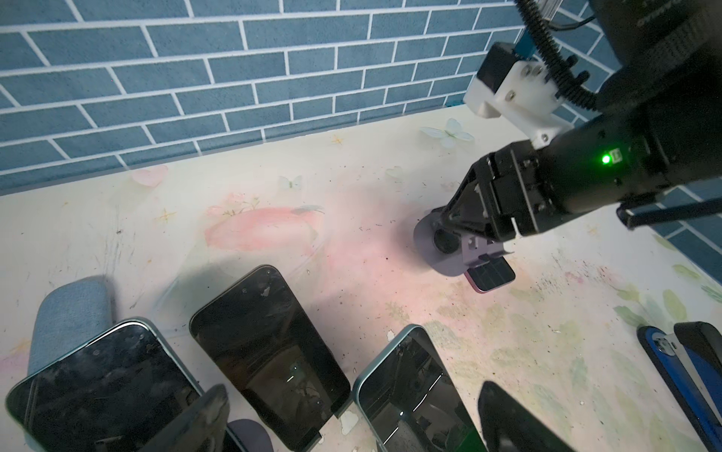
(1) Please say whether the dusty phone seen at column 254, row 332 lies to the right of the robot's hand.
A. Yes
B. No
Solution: B.
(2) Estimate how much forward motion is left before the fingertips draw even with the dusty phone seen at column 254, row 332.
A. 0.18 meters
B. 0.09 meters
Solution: B.
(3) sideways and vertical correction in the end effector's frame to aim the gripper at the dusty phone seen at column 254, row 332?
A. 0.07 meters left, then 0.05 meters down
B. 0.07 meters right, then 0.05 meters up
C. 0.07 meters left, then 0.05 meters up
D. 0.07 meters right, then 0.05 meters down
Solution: A.
